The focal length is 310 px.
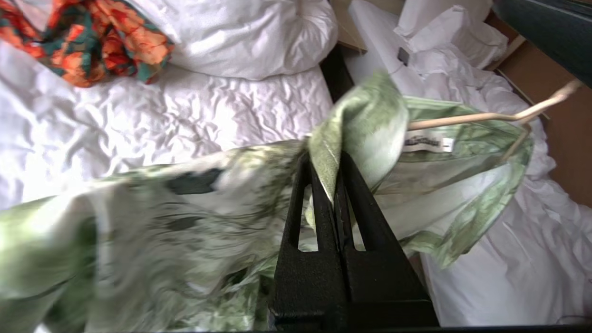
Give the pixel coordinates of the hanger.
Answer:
(472, 118)

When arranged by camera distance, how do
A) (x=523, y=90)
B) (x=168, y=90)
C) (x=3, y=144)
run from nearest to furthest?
(x=3, y=144) < (x=168, y=90) < (x=523, y=90)

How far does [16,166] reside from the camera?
0.523 m

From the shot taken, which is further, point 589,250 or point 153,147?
point 589,250

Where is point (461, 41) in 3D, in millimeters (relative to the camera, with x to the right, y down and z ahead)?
(957, -724, 1768)

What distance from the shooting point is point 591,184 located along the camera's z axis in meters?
1.652

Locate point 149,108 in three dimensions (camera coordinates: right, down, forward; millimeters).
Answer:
(-346, -137, 724)

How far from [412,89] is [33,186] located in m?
1.542

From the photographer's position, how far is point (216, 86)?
86.8 centimetres

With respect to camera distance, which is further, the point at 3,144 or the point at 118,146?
the point at 118,146

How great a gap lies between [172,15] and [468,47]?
1768 millimetres

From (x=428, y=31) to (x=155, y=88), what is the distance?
5.330ft

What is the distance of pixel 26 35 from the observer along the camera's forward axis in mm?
632

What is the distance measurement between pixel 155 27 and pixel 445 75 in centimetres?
136.7

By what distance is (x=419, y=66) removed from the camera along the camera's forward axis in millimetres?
1677

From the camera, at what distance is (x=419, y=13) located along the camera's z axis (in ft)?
6.013

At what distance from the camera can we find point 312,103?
1.041 meters

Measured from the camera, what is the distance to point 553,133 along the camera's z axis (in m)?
1.738
